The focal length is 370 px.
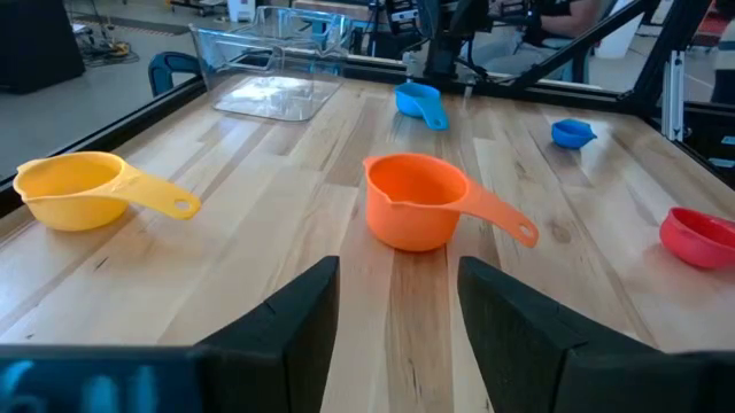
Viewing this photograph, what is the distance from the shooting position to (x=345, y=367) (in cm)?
22.2

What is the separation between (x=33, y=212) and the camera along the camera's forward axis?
279mm

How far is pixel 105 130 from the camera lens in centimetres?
41.0

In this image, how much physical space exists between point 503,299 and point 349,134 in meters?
0.439

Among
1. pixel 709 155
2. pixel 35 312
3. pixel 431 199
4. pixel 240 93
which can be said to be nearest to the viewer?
pixel 35 312

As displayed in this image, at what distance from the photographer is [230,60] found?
1.560 ft

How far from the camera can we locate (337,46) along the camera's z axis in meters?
0.571

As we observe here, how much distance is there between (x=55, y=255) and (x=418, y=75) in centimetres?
58.6

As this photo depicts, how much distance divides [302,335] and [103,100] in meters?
3.318

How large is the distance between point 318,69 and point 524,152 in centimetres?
30.5

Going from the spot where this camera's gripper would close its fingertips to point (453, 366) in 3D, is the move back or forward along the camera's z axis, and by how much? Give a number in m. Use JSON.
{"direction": "forward", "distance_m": 0.120}

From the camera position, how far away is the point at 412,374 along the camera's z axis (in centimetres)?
22.2

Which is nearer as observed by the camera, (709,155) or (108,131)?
(108,131)

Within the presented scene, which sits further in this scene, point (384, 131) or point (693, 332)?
point (384, 131)

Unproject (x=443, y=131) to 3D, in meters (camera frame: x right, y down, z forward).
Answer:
(0.106, -0.113, 0.534)

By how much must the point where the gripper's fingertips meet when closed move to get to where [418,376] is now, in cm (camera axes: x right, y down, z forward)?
(1.9, 8.1, 11.2)

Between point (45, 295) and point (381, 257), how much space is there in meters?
0.234

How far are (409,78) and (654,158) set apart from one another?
401mm

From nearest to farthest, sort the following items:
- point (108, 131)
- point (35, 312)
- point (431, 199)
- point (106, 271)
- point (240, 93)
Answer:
point (35, 312), point (106, 271), point (431, 199), point (108, 131), point (240, 93)

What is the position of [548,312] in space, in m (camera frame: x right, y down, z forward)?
(0.035, 0.020, 0.072)

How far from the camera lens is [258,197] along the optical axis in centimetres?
35.9

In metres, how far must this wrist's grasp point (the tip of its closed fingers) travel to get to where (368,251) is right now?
0.200

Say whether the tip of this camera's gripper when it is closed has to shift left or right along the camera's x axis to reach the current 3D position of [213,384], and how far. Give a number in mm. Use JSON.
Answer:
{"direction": "left", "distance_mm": 26}

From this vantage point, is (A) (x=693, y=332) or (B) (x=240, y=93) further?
(B) (x=240, y=93)

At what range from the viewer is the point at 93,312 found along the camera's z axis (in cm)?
23.7

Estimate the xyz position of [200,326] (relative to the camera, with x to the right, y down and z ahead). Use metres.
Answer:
(-0.108, 0.074, 0.236)

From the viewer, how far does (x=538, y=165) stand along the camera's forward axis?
0.472 meters
